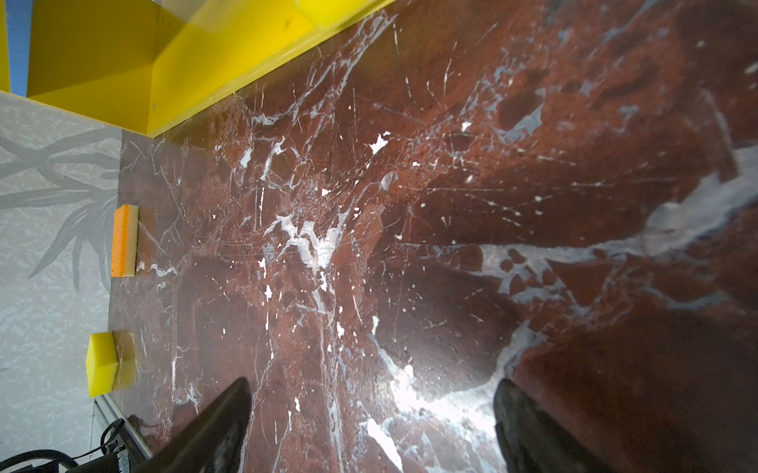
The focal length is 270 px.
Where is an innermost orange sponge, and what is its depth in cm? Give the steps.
Pixel: (127, 212)
Endpoints: (122, 276), (126, 204)
Size in the image = sqrt((126 - 122)**2 + (276 - 204)**2) = 72 px
Actual size ~ 11.6 cm
Depth = focal length * actual size / size in the image = 270 * 11.6 / 72 = 43.5 cm
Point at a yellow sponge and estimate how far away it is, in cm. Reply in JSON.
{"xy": [101, 362], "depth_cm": 48.2}
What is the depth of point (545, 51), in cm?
11.1
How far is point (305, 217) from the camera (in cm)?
19.7
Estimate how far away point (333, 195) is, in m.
0.18
